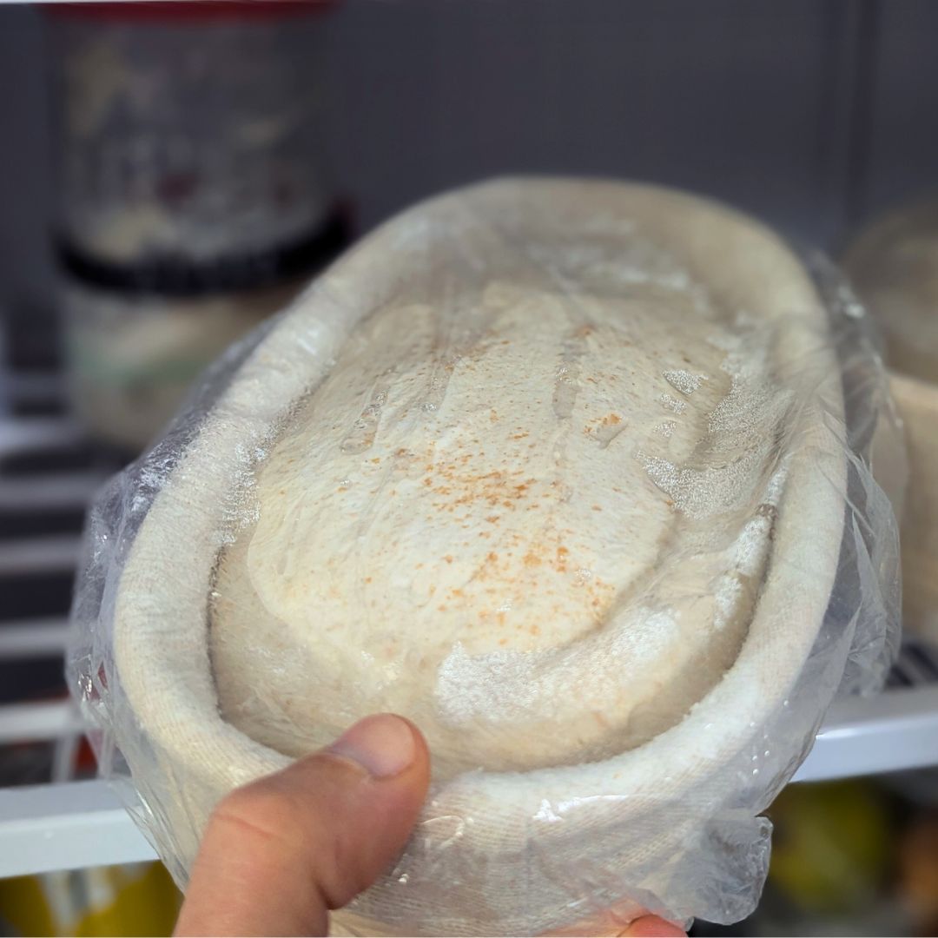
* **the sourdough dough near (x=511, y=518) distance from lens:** 15.5 in
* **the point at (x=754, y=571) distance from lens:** 15.7 in
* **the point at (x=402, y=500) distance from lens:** 15.9 in
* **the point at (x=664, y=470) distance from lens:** 16.6 in
